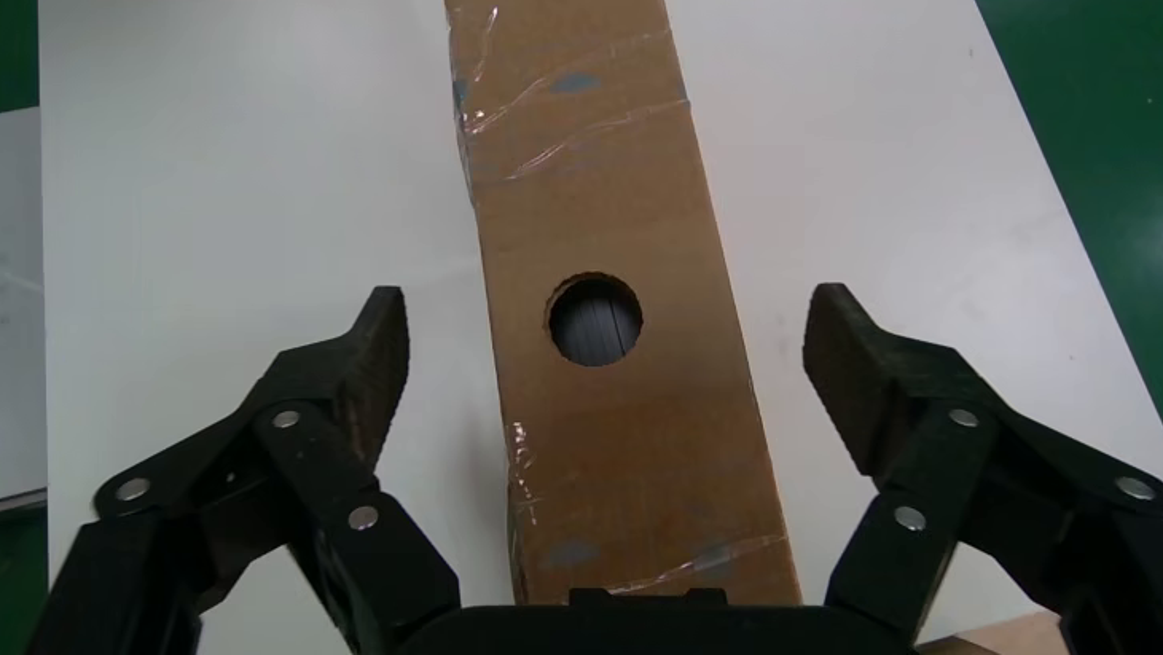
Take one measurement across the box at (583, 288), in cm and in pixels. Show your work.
Actual size ≈ 4.9 cm
Opposite edges: (489, 300), (726, 270)
Size in the image = √((726 − 489)² + (300 − 270)²) = 239 px
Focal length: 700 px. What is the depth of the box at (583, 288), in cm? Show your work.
Depth = focal length × actual size / size in the image = 700 × 4.9 / 239 = 14.4 cm
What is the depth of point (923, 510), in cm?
8.6
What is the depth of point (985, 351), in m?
0.390
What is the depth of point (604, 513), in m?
0.132
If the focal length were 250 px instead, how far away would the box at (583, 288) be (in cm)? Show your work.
Depth = focal length × actual size / size in the image = 250 × 4.9 / 239 = 5.1 cm
